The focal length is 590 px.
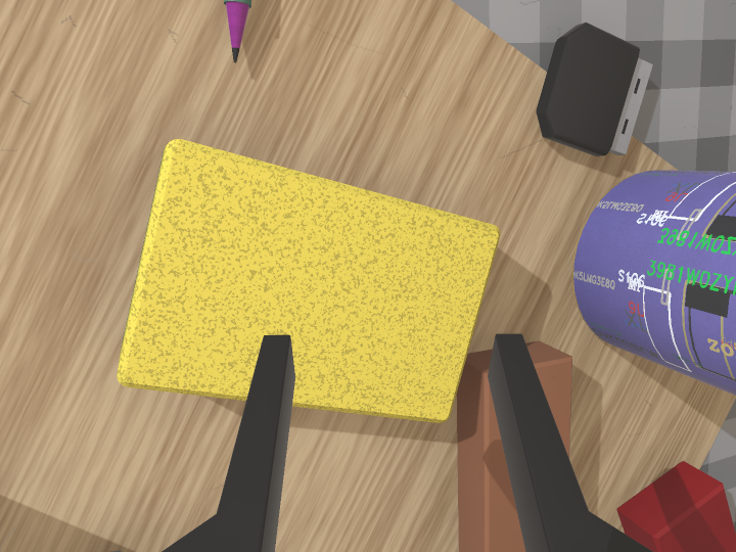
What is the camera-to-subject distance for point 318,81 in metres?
0.186

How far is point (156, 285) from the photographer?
0.505ft

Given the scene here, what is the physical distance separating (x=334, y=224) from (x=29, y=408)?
0.106m

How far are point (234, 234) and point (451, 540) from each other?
15.9 cm

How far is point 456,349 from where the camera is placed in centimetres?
18.9

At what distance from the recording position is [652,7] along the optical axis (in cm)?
22.5

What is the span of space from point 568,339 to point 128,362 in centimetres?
16.8

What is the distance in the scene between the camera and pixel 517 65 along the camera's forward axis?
8.21 inches

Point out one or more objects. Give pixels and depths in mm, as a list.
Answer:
- block (485, 453): 209 mm
- sponge (307, 279): 168 mm
- plug (592, 91): 210 mm

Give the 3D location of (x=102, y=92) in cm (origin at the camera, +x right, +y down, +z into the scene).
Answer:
(-7.5, -5.2, 16.6)

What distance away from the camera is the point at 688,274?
0.179 metres

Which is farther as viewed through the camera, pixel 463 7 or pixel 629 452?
pixel 629 452

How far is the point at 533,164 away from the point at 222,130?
11.3 centimetres

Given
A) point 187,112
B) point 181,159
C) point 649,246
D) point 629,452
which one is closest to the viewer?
point 181,159

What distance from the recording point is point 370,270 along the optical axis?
0.174 metres

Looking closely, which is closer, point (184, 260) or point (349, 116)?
point (184, 260)

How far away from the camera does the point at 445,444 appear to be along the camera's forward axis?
0.749 feet

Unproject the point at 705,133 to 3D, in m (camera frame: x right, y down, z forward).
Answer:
(0.141, -0.060, 0.245)
